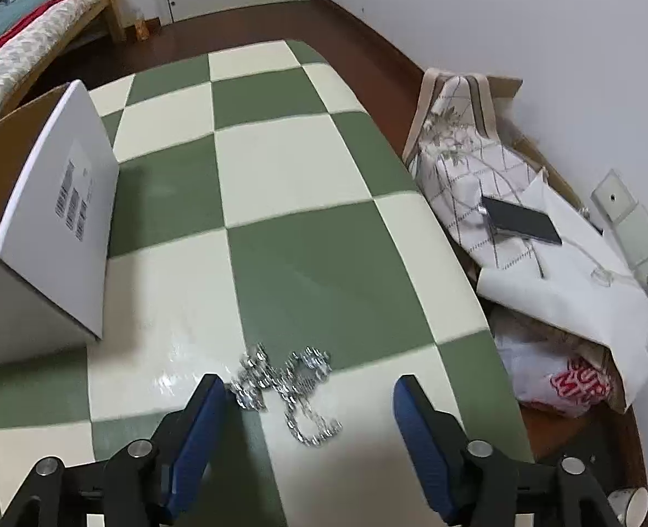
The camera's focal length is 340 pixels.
Prompt: Is the phone at pixel (521, 221) or the point at (282, 116) the nearer one?
Response: The point at (282, 116)

Prompt: Roughly how far is the box at pixel (53, 231) from the phone at pixel (521, 221) in the actual scene?
Response: About 57.6 centimeters

Prompt: what is distance of the box at pixel (53, 231) to the camera
Response: About 9.8 centimeters

Prompt: What's the camera's distance to the point at (375, 128)?
Response: About 20.5 centimeters

